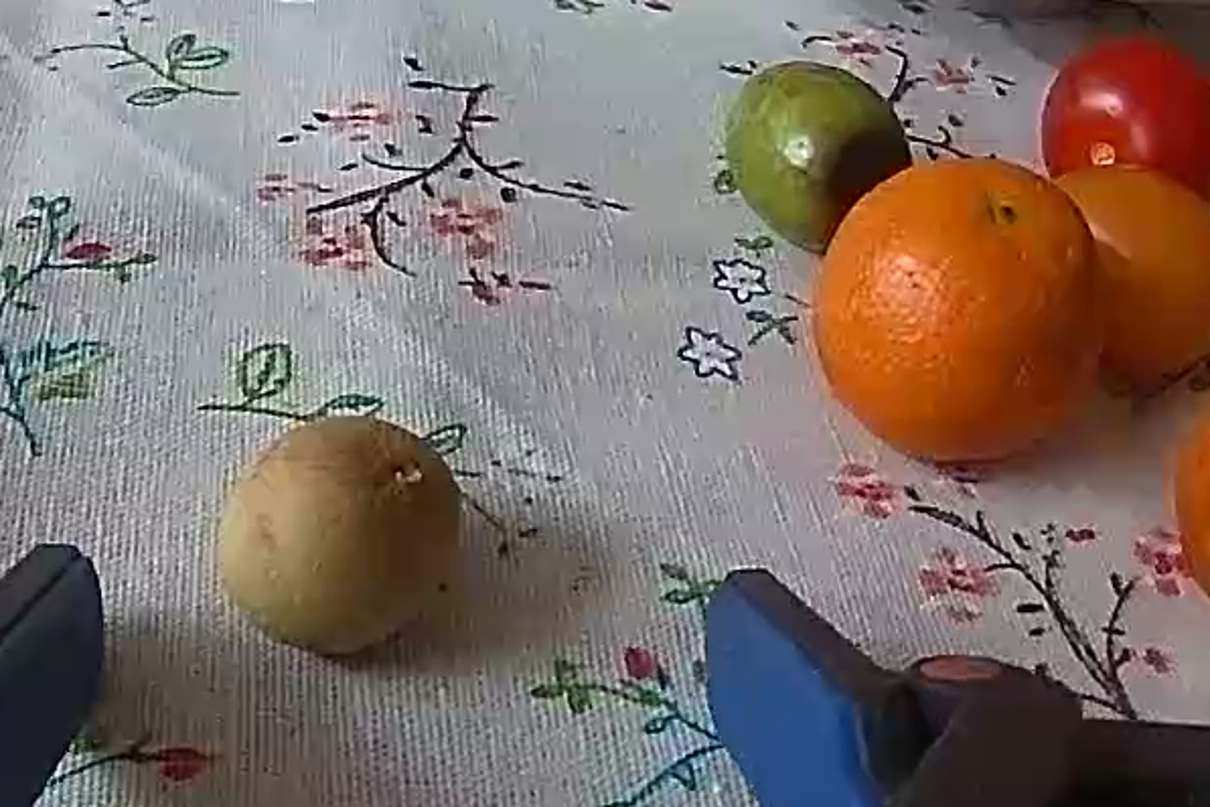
Operator: After a quarter turn to the left, which edge would the green fruit @ (813, 144) be closer to, the top or bottom?
Robot: Top
Operator: If the brown round fruit @ (339, 530) is struck on the side facing toward the tomato @ (1133, 112), which way does it get knocked from the camera's view, right or left?
Robot: Left
Operator: Would the tomato @ (1133, 112) mostly fit inside a crop of the image's left half?
Robot: No
Operator: Suppose a lens blur is added that grows stronger with distance from the camera. Which of the brown round fruit @ (339, 530) or the tomato @ (1133, 112) would be less blurred?
Robot: The brown round fruit
Operator: With equal real widths, which would appear narrower in the image: the tomato @ (1133, 112) or the brown round fruit @ (339, 530)?
Robot: The tomato
Operator: If this photo were rotated a full 360 degrees, would the green fruit @ (813, 144) end up to the left or right of the brown round fruit @ (339, 530)?
Robot: Right
